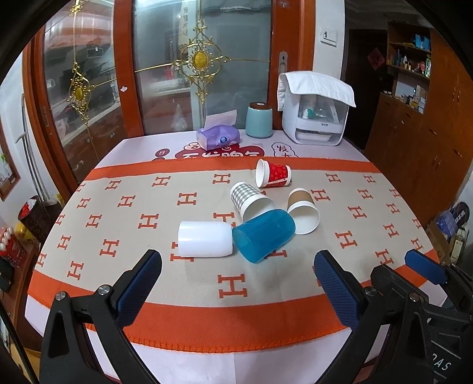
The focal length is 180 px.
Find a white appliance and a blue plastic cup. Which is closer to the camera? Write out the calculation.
White appliance: at (314, 102), depth ≈ 58.1 cm
Blue plastic cup: at (266, 232), depth ≈ 30.2 cm
Comparison: 30.2 < 58.1
Answer: blue plastic cup
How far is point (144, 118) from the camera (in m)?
0.735
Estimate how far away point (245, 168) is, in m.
0.537
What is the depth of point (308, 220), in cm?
34.8
